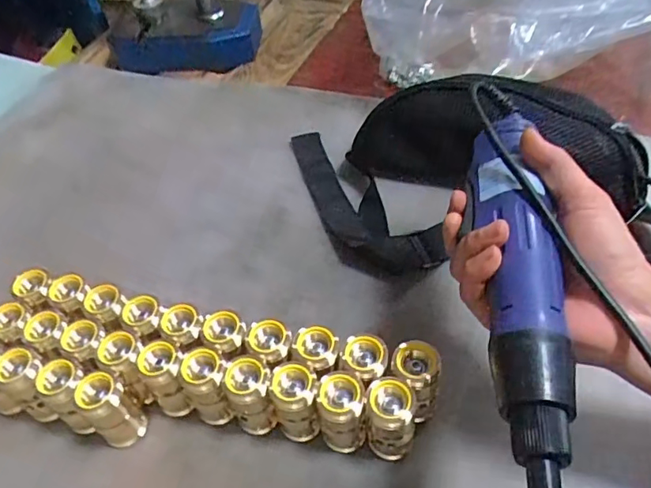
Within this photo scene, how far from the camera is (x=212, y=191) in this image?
54.9cm

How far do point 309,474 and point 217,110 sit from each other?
0.422 metres

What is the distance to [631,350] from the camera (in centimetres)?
26.5

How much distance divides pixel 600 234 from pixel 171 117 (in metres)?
0.471

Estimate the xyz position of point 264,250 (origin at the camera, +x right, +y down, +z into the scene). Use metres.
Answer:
(-0.056, 0.006, 0.494)

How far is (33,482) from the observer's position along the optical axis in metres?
0.374

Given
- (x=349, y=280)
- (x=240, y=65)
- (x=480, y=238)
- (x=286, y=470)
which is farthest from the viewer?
(x=240, y=65)

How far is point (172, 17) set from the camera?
72.9 cm

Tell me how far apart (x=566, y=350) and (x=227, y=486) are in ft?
0.781

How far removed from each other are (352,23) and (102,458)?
56.4cm

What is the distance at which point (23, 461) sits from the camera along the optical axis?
0.386 metres

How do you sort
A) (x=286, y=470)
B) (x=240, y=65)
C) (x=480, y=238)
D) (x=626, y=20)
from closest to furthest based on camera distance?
(x=480, y=238)
(x=286, y=470)
(x=626, y=20)
(x=240, y=65)

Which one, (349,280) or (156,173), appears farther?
(156,173)

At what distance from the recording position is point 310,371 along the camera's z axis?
0.359 m

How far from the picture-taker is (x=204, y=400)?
1.199 ft

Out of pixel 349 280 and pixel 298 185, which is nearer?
pixel 349 280

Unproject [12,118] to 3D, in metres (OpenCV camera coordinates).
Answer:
(-0.409, -0.164, 0.702)

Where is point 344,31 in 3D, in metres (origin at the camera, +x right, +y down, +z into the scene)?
(0.025, -0.278, 0.703)

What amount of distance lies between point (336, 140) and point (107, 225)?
0.849ft

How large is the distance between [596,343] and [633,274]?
39 millimetres

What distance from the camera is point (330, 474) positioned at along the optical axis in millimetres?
358

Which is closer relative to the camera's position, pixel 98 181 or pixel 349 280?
pixel 349 280

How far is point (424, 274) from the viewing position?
1.506 ft
